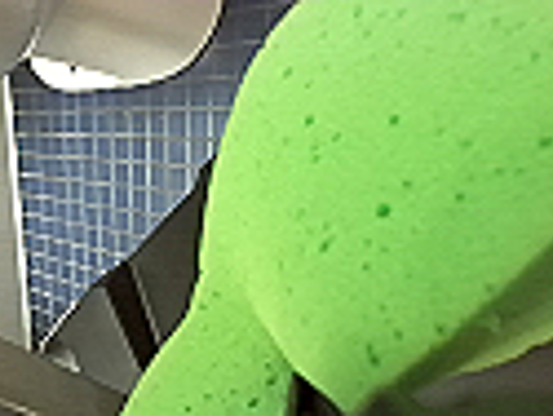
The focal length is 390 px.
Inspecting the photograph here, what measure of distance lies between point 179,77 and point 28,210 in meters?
0.611

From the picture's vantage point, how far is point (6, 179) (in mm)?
979

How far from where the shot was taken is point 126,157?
78.3cm

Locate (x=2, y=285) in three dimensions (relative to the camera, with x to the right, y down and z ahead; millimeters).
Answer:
(-736, 208, 1006)

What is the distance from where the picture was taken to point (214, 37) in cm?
63.9

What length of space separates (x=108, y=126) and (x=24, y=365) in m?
0.655

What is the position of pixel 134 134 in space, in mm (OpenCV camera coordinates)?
(-283, -146, 763)

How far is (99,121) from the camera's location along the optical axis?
0.807m

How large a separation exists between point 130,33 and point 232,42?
6.16 inches

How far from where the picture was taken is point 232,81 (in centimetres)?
63.5

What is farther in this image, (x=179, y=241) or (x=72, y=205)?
(x=72, y=205)

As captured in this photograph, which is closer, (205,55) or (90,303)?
(90,303)

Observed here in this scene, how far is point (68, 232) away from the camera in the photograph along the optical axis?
0.917 metres

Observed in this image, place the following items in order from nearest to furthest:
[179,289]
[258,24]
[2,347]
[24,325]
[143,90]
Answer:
1. [2,347]
2. [179,289]
3. [258,24]
4. [143,90]
5. [24,325]

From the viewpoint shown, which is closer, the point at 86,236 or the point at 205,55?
the point at 205,55

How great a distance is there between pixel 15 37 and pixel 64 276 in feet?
2.339

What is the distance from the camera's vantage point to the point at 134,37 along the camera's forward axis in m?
0.573

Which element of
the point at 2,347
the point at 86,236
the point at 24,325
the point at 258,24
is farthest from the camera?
the point at 24,325

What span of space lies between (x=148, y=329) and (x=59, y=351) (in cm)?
15.5

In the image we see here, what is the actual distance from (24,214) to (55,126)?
28.5 centimetres

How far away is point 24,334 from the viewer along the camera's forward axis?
1067 mm

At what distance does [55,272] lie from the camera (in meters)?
0.969

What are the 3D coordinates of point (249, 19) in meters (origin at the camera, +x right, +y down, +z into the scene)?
(-0.042, -0.294, 0.604)
